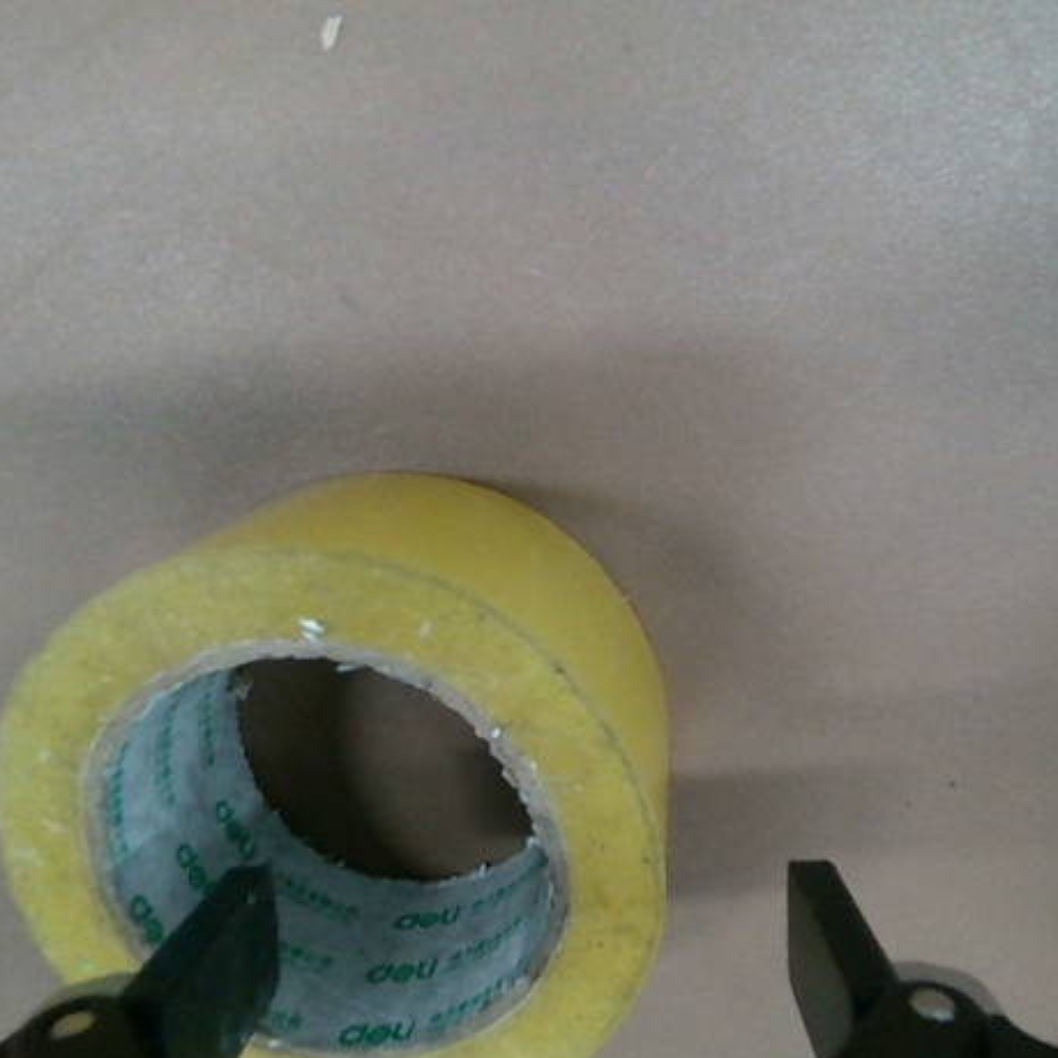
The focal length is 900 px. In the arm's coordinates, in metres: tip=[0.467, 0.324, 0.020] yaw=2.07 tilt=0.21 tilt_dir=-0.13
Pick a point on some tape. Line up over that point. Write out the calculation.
Tape: at (464, 990)
Going straight down, the gripper lands at: (532, 881)
Offset right in the image ≈ -0.010 m
Offset up in the image ≈ -0.012 m
Image right, in the arm's axes = (cos(yaw), sin(yaw)) = (cos(2.07), sin(2.07)) = (-0.479, 0.878)
Image up, in the arm's axes = (-sin(yaw), cos(yaw)) = (-0.878, -0.479)
Move = offset right × image right + offset up × image up = -0.010 × (-0.479, 0.878) + (-0.012) × (-0.878, -0.479) = (0.015, -0.003) m
Target = tip + move = (0.467, 0.324) + (0.015, -0.003) = (0.482, 0.321) m
Distance to move = √(0.015² + (-0.003)²) = 0.015 m
Lined up to begin with (within 0.02 m)? 0.015 < 0.02, so yes
